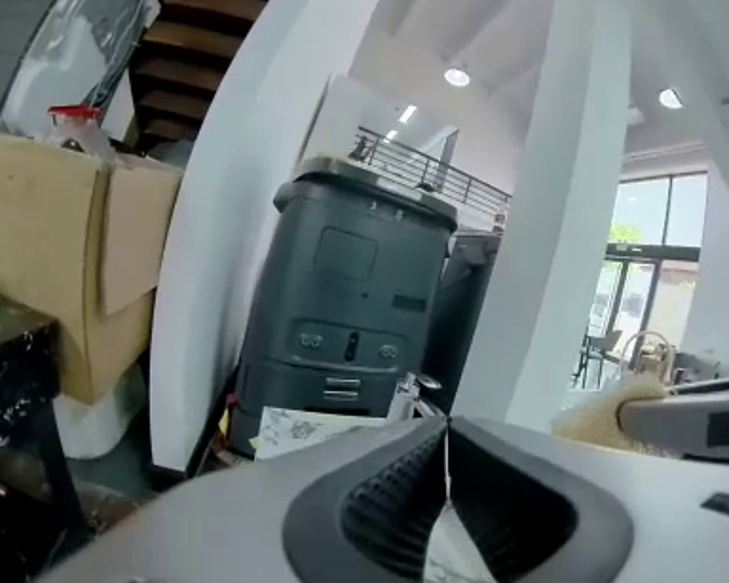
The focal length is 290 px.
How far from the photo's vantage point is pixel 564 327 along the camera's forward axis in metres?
0.607

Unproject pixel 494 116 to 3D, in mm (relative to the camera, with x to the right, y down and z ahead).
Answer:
(2432, -3535, 4724)

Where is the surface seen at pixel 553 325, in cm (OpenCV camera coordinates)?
(45.4, 9.1, 59.8)

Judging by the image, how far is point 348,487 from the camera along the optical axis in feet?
0.217

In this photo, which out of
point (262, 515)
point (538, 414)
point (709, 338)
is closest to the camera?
point (262, 515)

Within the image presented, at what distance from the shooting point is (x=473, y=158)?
497.0cm

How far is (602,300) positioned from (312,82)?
6.621 metres

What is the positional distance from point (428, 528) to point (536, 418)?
0.737 metres

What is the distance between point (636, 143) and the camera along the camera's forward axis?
12.283 feet

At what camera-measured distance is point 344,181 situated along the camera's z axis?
0.738 meters

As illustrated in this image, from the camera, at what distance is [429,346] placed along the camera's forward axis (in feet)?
4.055

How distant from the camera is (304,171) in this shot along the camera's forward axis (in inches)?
29.71

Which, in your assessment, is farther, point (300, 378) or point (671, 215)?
point (671, 215)

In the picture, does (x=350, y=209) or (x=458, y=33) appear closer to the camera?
(x=350, y=209)

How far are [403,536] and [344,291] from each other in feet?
2.415

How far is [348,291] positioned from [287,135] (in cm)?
80.6

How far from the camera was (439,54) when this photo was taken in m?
4.194

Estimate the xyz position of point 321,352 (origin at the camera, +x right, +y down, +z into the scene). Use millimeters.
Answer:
(-122, 169, 820)

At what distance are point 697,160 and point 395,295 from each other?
6917 mm

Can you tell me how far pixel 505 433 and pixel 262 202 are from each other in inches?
48.34

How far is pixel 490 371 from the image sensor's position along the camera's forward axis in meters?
0.718

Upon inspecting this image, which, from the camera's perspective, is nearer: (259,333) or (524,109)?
(259,333)

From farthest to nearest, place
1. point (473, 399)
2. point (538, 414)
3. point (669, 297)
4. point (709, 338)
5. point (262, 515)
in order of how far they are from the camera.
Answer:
point (669, 297), point (709, 338), point (473, 399), point (538, 414), point (262, 515)
